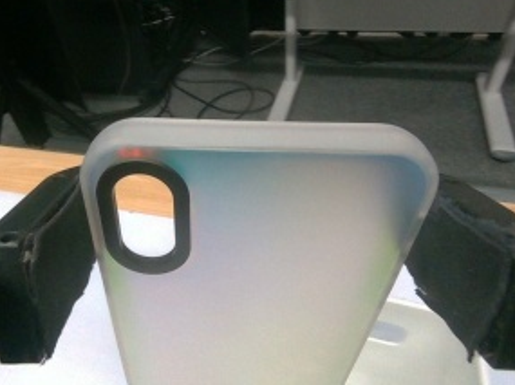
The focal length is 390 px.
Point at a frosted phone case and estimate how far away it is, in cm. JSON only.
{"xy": [246, 309], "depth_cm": 8.9}
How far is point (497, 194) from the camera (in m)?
1.151
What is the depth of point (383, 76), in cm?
166.9
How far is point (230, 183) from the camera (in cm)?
7.2
